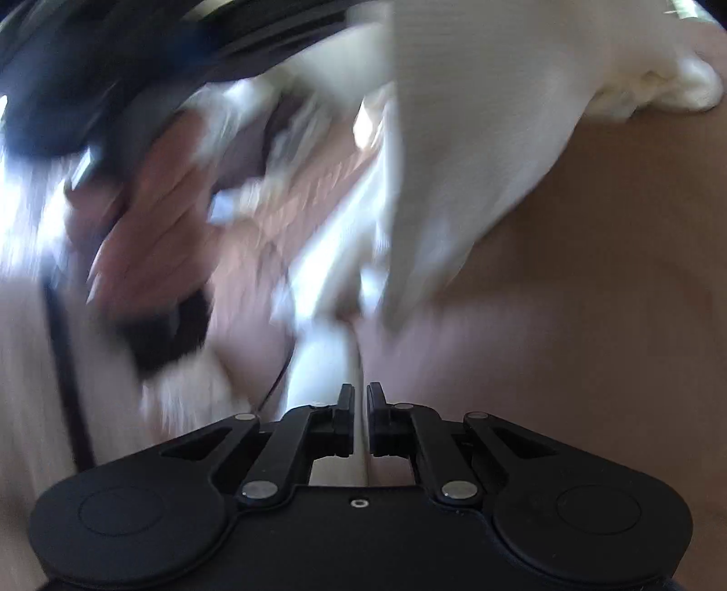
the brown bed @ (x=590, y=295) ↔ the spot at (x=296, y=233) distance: 44 cm.
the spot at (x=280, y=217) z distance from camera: 63 cm.
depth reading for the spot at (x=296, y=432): 8 cm.
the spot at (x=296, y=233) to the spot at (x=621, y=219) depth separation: 34 cm.
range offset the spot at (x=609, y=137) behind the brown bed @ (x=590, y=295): 5 cm.
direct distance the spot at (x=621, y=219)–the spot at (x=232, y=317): 46 cm.
